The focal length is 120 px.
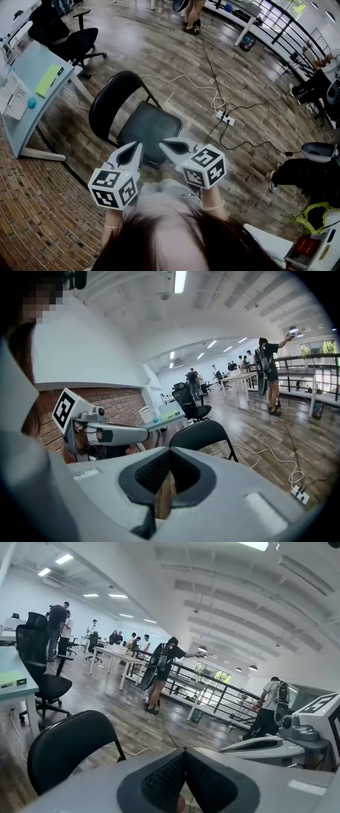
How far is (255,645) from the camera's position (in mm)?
4740

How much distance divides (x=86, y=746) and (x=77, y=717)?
122mm

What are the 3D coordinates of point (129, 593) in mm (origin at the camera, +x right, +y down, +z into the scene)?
(-975, -1957, 2409)

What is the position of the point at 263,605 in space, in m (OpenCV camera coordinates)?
(2.786, -2.363, 2.674)

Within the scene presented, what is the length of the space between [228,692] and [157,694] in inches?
82.97

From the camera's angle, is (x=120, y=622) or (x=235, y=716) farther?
(x=120, y=622)

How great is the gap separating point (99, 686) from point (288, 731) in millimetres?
3052

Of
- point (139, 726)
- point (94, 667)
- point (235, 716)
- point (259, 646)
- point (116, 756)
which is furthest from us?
point (259, 646)

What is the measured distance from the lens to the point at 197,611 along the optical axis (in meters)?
3.774

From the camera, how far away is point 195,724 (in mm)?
2295

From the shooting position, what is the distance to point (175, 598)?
14.480ft

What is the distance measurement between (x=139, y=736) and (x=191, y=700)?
2.198 metres

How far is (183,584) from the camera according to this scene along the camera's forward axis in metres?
3.555

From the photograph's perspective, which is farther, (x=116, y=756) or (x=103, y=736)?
(x=116, y=756)

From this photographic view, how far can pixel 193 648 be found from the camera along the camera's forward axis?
20.120 ft

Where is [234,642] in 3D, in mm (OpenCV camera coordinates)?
(3165, -1794, 5208)

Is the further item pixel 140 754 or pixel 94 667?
pixel 94 667

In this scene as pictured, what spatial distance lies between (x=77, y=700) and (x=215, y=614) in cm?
548.3

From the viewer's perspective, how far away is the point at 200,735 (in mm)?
1927

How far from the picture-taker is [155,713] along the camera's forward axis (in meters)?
2.194

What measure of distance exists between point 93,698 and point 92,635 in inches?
143.23

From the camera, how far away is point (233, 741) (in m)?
1.958

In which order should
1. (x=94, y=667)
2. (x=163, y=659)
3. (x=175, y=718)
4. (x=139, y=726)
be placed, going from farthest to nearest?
1. (x=94, y=667)
2. (x=175, y=718)
3. (x=163, y=659)
4. (x=139, y=726)
